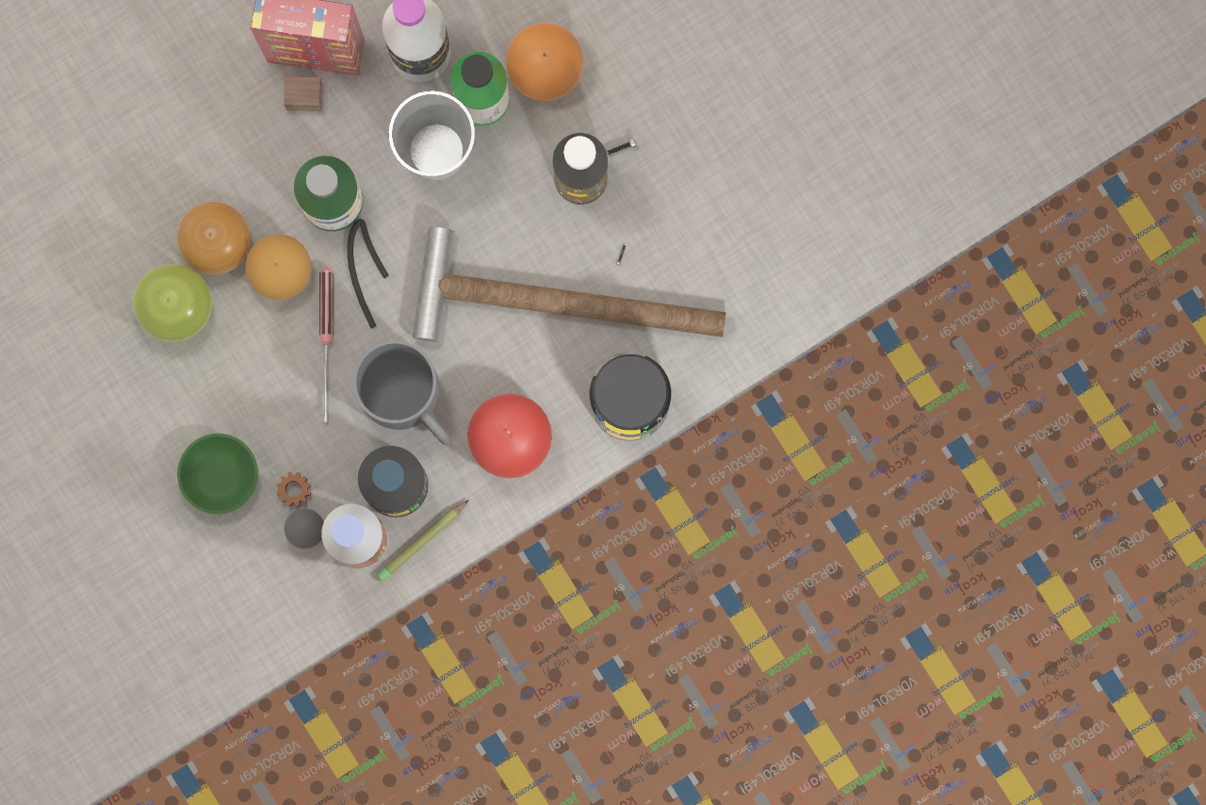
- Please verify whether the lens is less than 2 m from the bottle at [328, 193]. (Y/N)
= N.
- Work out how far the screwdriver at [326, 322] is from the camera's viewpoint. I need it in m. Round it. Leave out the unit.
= 3.7
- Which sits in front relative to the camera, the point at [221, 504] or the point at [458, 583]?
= point at [221, 504]
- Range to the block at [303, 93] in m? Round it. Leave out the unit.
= 3.7
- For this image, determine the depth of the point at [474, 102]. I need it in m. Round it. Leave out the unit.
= 3.6
